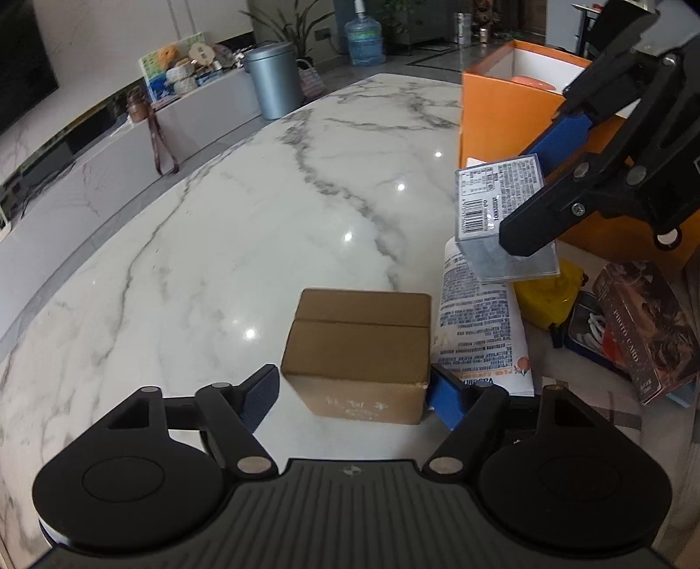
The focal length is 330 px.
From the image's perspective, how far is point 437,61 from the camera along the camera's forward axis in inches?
82.24

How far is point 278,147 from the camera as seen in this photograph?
379 millimetres

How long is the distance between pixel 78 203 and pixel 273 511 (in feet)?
5.191

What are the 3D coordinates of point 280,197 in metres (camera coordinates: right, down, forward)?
(-0.069, -0.092, 0.304)

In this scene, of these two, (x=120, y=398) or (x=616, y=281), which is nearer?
(x=616, y=281)

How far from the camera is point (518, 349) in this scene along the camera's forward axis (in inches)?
5.83

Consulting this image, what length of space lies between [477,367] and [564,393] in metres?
0.073

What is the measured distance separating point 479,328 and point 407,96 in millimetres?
441

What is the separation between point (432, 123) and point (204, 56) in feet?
5.366

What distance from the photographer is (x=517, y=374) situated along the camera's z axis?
0.141 meters

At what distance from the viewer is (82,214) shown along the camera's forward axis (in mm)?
1049

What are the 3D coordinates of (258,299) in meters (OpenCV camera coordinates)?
(-0.066, 0.005, 0.226)

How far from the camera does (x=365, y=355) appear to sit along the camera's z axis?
0.397 feet

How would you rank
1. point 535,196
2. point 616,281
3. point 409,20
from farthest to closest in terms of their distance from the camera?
point 409,20 → point 616,281 → point 535,196

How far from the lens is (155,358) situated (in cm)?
20.4

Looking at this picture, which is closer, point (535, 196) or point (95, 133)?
point (535, 196)

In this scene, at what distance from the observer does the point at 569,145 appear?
0.406ft

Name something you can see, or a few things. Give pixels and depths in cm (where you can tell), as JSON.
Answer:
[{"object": "tin", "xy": [586, 332], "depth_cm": 16.3}, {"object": "printed white packet", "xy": [481, 332], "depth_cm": 16.1}, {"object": "dark photo-card box", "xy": [647, 328]}, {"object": "orange box", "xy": [502, 114], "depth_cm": 17.8}, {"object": "brown cardboard box", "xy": [359, 350], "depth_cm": 12.3}, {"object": "marble table", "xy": [262, 218], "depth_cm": 28.6}]
